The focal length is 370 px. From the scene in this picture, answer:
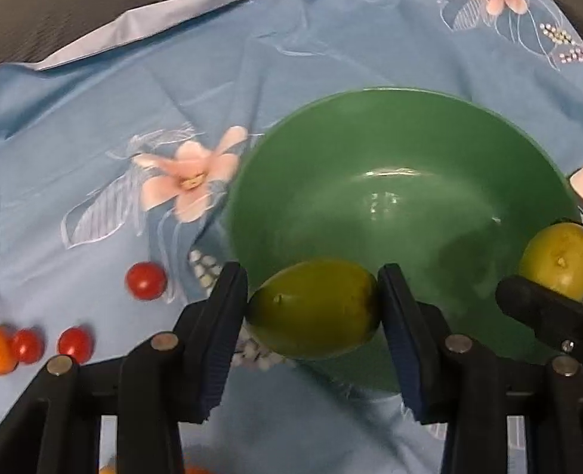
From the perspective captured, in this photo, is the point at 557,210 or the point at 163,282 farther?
the point at 163,282

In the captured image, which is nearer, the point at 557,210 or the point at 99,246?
the point at 557,210

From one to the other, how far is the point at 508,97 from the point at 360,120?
23.4cm

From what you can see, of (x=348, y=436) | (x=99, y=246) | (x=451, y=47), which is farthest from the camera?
(x=451, y=47)

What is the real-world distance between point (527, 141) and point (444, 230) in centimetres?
9.0

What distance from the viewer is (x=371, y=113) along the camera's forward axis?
25.2cm

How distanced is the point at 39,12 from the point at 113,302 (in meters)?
0.425

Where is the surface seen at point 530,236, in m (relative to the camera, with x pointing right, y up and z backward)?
(0.159, -0.005, -0.208)

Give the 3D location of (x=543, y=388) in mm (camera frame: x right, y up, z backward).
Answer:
(55, -37, -63)

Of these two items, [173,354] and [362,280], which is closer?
[173,354]

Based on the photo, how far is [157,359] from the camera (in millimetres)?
75

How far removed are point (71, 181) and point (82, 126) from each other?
9.8 cm

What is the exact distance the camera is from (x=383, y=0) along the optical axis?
0.491m

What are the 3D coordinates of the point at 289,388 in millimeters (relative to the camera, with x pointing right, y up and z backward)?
(-2, -82, -185)

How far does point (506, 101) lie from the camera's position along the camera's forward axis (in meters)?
0.345

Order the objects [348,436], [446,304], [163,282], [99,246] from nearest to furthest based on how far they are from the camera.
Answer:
[348,436], [446,304], [163,282], [99,246]

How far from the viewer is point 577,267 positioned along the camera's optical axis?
0.355ft

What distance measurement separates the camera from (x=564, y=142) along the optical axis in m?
0.305

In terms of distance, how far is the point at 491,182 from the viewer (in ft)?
0.786

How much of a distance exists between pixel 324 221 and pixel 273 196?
4.6 centimetres

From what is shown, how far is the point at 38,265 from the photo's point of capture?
0.824 ft

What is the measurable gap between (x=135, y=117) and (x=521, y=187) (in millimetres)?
376

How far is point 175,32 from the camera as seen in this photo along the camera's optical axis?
45.3 centimetres
